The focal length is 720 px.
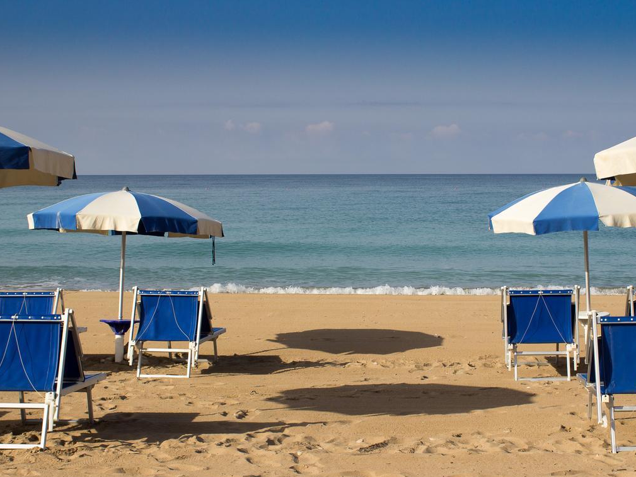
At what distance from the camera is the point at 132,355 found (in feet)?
25.3

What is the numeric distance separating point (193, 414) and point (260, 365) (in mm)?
2217

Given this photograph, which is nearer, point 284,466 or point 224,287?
point 284,466

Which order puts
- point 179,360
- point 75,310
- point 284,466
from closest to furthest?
point 284,466 → point 179,360 → point 75,310

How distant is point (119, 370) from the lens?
7.72m

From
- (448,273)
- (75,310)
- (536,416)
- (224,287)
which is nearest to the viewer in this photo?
(536,416)

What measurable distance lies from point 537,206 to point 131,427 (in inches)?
166

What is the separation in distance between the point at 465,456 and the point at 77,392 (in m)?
3.62

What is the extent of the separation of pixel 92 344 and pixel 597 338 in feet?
21.4

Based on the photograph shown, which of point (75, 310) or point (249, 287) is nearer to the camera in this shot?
point (75, 310)

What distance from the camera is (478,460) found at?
4398 millimetres

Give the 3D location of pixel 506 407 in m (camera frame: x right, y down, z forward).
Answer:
(1.57, 1.40, 5.88)

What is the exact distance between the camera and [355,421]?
549cm

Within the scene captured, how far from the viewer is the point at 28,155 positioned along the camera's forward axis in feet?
14.2

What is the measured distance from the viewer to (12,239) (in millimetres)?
28882

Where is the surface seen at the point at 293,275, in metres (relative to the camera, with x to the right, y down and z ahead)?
(-0.69, 1.05, 20.18)

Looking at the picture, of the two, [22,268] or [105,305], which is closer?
[105,305]

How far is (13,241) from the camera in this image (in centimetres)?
2829

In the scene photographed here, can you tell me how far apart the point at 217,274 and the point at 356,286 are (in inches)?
175

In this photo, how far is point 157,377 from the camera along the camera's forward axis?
7.18 metres

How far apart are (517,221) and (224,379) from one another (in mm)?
3274

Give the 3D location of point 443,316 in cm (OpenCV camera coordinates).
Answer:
(196, 121, 1112)

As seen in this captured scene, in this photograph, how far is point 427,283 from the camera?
18.4m
